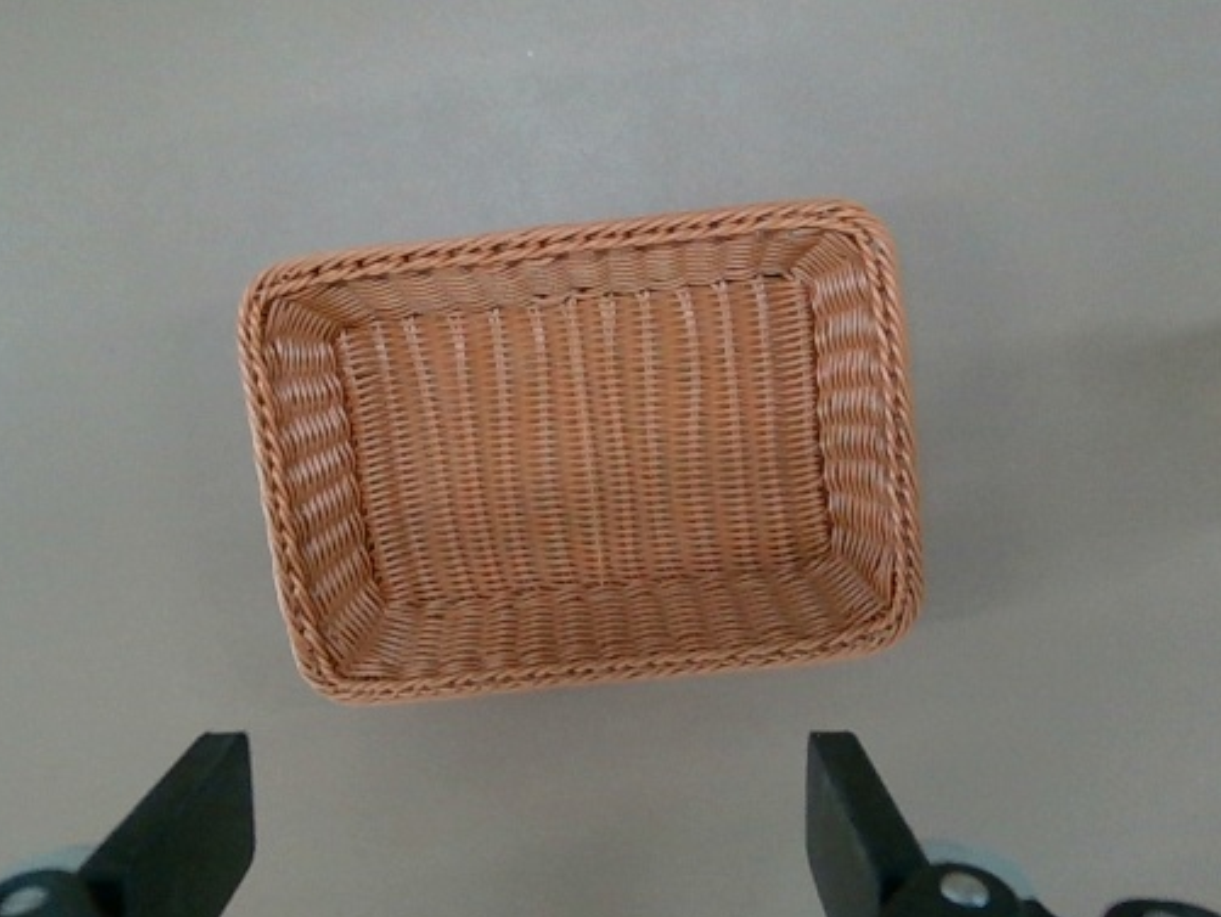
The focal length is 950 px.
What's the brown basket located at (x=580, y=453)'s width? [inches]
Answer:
9.4 inches
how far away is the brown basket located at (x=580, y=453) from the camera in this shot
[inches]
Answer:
21.7 inches
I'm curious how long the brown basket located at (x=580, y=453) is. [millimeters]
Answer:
340 millimeters
